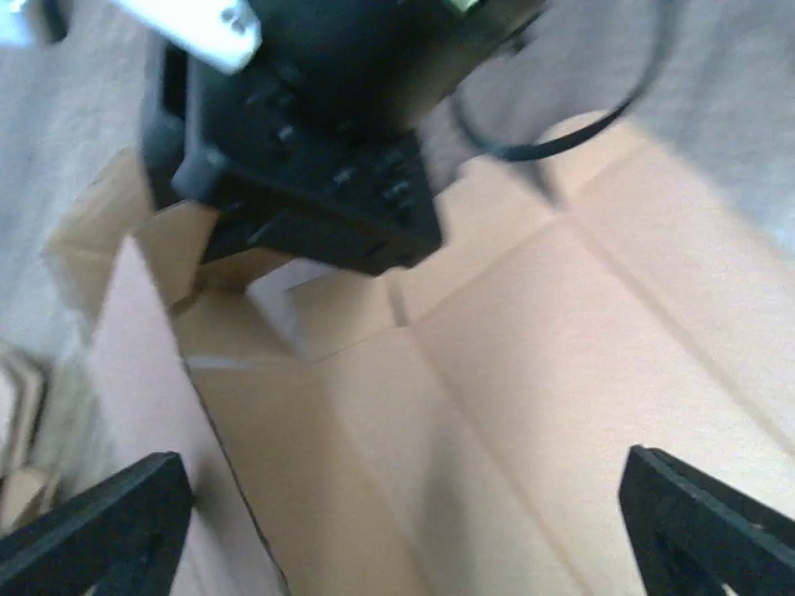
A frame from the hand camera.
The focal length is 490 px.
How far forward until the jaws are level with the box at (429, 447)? 10.9 centimeters.
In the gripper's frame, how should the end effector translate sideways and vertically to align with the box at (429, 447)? 1.2 centimeters to the right / 8.9 centimeters down.
